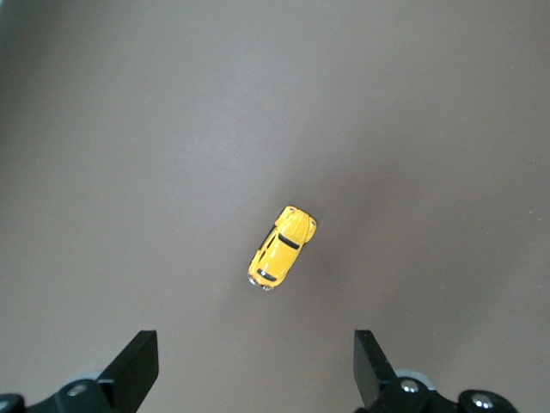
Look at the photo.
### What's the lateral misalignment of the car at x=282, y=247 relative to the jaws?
Right 0.6 inches.

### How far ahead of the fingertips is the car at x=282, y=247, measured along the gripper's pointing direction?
9.3 inches.

